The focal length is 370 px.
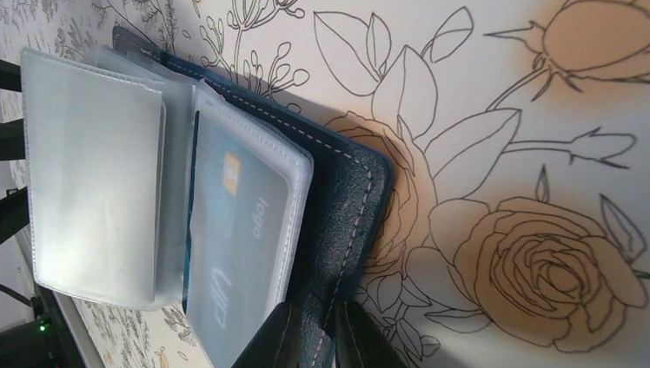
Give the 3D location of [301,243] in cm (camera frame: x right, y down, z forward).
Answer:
(-0.6, 1.6, 9.9)

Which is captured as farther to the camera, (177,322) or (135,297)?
(177,322)

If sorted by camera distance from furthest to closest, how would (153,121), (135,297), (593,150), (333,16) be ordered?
1. (135,297)
2. (153,121)
3. (333,16)
4. (593,150)

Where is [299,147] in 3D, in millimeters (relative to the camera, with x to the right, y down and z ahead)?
(-6, -9, 90)

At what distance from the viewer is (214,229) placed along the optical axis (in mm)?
117

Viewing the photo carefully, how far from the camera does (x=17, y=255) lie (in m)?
0.617

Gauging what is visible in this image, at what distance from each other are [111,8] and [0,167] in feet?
1.831

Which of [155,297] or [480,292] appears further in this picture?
[155,297]

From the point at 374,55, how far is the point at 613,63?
0.136 feet

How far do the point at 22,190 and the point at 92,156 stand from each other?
0.076 meters

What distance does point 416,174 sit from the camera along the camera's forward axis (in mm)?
77

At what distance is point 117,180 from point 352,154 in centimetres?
8.4

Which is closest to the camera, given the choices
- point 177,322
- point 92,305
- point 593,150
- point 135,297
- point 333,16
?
point 593,150

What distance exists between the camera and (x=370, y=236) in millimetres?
86

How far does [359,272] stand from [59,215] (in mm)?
110

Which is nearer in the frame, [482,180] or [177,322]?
[482,180]

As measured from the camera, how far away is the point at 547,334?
6.4 cm

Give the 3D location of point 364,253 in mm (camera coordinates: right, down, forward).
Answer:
(9, 16, 88)

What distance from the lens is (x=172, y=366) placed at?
0.638ft

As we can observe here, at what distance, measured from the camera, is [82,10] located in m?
0.206

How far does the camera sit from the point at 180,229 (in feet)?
0.441

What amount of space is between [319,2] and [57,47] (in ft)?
0.839

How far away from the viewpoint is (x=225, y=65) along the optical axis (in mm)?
118
